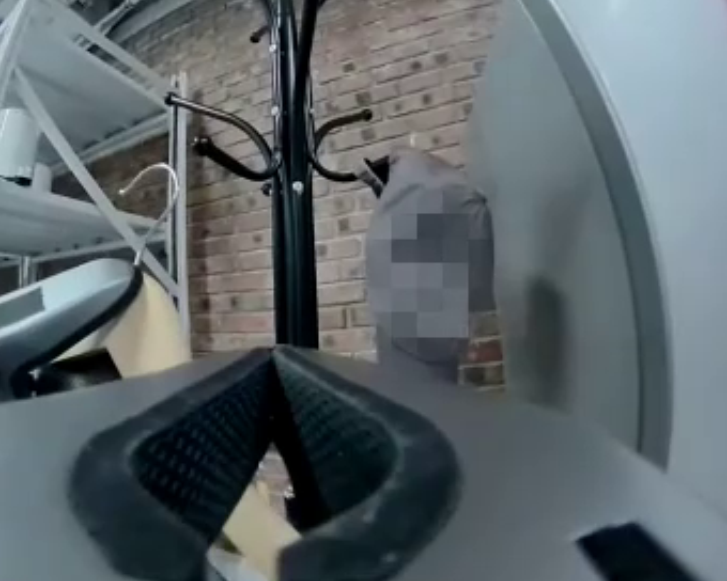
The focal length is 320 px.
* **rack (x, y):** column 287, row 146
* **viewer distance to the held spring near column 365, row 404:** Not visible
* **depth of the surface at column 462, row 105:** 31.3 inches
* **camera range to the surface at column 544, row 184:** 13.9 inches
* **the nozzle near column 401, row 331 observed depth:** Not found
